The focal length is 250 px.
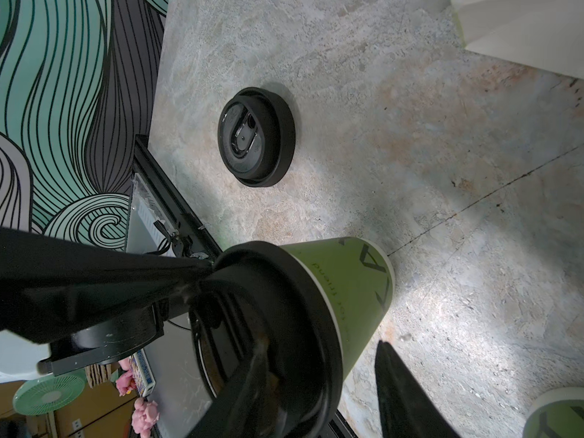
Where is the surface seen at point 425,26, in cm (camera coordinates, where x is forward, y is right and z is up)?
(14.8, 8.6, 11.6)

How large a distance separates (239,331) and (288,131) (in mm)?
171

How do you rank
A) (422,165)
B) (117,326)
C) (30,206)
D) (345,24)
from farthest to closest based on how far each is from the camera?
(30,206) → (117,326) → (345,24) → (422,165)

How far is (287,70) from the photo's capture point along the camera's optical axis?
0.232 m

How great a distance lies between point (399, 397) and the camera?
0.234 feet

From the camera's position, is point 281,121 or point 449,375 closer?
point 449,375

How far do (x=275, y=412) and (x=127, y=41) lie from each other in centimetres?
51.8

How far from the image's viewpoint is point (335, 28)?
0.631 feet

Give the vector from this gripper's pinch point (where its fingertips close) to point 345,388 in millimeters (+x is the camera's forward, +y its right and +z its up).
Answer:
(128, 39, -95)

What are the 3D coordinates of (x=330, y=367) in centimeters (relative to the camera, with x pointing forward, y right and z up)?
(9.1, 1.5, -5.2)

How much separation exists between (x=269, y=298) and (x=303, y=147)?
16.0 cm

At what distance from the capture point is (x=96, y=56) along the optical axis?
0.402 metres

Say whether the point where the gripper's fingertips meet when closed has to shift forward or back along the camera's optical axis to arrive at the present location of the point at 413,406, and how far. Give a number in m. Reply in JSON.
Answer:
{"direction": "back", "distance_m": 0.029}

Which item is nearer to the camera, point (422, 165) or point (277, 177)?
point (422, 165)

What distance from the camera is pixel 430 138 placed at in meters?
0.153

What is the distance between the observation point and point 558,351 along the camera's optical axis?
0.392 ft

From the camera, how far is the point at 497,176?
13.1 cm

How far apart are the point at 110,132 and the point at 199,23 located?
0.862 ft

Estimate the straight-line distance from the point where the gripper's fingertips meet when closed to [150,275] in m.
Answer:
0.074

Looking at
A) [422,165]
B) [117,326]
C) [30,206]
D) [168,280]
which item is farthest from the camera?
[30,206]

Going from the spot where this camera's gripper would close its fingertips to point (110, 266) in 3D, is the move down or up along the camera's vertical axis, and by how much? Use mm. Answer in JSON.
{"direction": "up", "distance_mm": 33}

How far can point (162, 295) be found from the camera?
12.8cm

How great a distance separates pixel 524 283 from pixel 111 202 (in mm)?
651

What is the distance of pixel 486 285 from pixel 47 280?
0.206 m

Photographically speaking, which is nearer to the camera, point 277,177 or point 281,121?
point 281,121

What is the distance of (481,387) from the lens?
14.7cm

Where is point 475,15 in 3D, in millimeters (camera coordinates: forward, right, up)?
(98, 81, 84)
